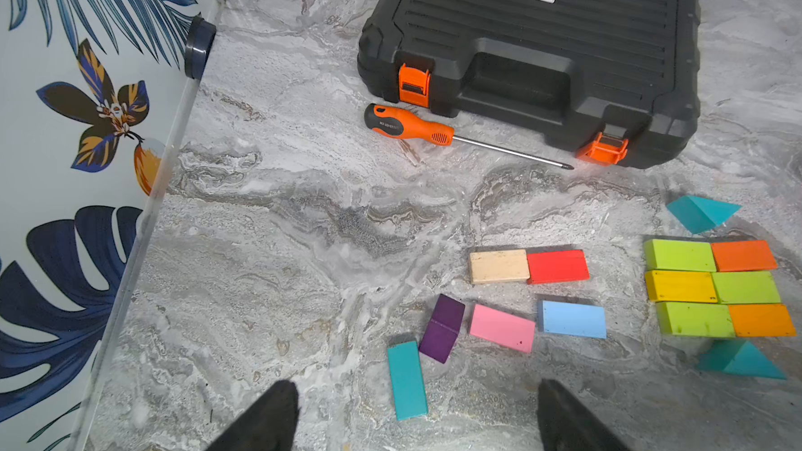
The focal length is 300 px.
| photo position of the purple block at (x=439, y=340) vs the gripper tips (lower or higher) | higher |
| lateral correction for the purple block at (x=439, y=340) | right |
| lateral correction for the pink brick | right |
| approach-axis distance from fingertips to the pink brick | 0.16m |
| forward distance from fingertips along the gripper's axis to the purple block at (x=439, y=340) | 0.15m |
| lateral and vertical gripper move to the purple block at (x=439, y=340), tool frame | 0.02m right, 0.13m down |
